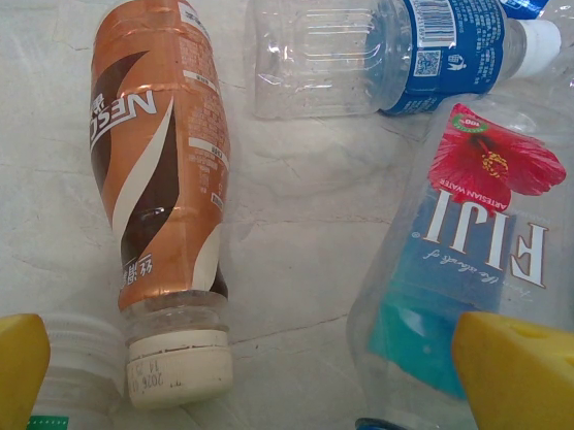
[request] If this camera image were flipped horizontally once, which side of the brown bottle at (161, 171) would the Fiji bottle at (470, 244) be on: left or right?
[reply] Left.
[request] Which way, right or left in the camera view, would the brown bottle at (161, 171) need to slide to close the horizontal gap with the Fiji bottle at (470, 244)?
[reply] Right.
